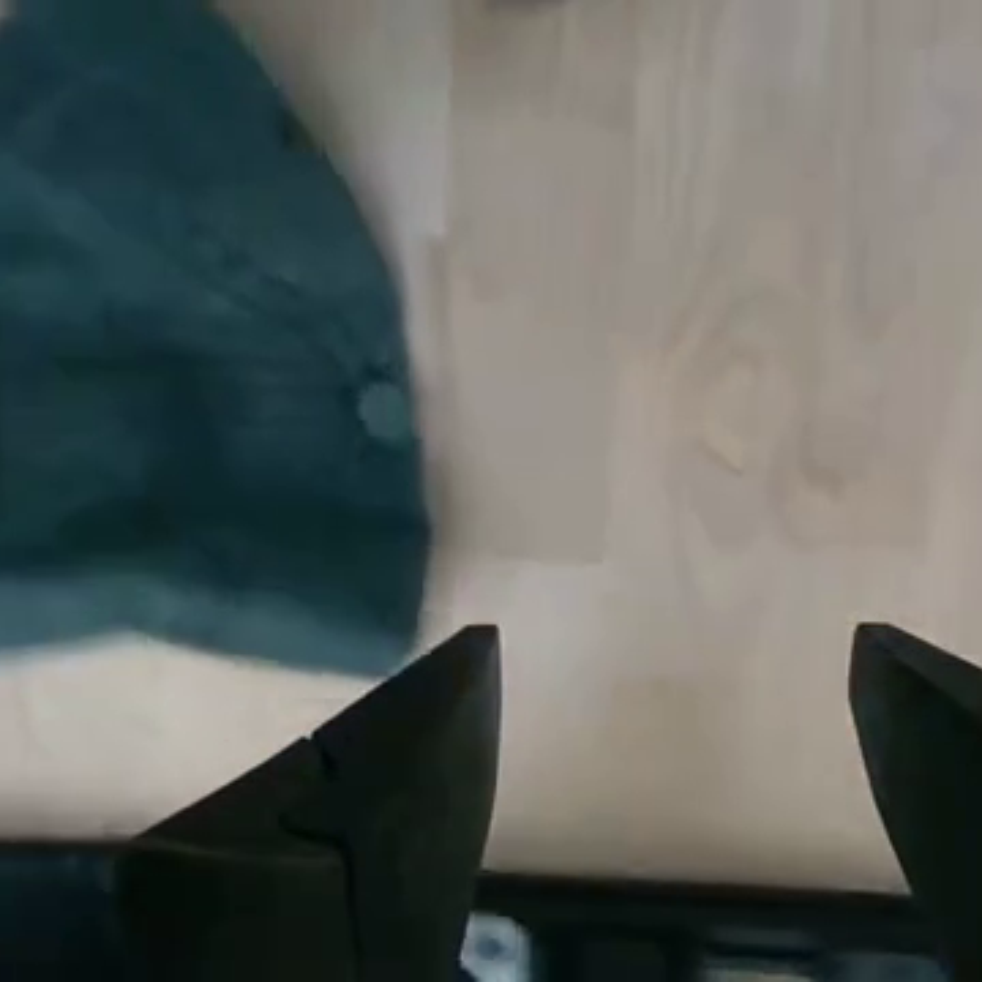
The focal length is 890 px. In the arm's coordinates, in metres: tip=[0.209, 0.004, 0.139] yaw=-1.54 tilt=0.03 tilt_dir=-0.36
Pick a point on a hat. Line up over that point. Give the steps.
Hat: at (66, 440)
Spot straight below the gripper: (623, 398)
Gap right in the image ~ -0.141 m
Gap up in the image ~ -0.003 m
Image right, in the arm's axes = (cos(yaw), sin(yaw)) = (cos(-1.54), sin(-1.54)) = (0.031, -1.000)
Image up, in the arm's axes = (-sin(yaw), cos(yaw)) = (1.000, 0.031)
Move = gap right * image right + gap up * image up = -0.141 * (0.031, -1.000) + (-0.003) * (1.000, 0.031) = (-0.007, 0.141) m
New position = tip + move = (0.209, 0.004) + (-0.007, 0.141) = (0.202, 0.145) m
Distance to move = sqrt((-0.007)**2 + 0.141**2) = 0.141 m
Lined up already (within 0.02 m)? 0.141 >= 0.02, so no
